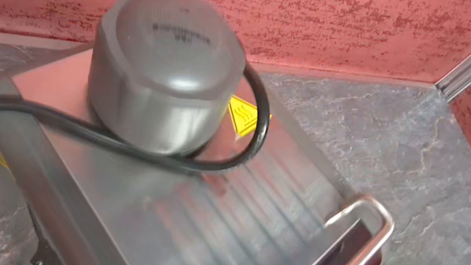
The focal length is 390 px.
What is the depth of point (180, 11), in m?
0.18
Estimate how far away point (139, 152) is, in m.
0.20
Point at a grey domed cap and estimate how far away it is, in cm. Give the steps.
Pixel: (168, 60)
Opposite edges: (95, 43), (230, 97)
Size in pixels = sqrt((230 - 95)^2 + (97 - 43)^2) = 145 px
Real size ≈ 6.6 cm
Distance from the camera = focal length * real size / size in pixels = 390 * 6.6 / 145 = 17.8 cm
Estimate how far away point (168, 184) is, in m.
0.20
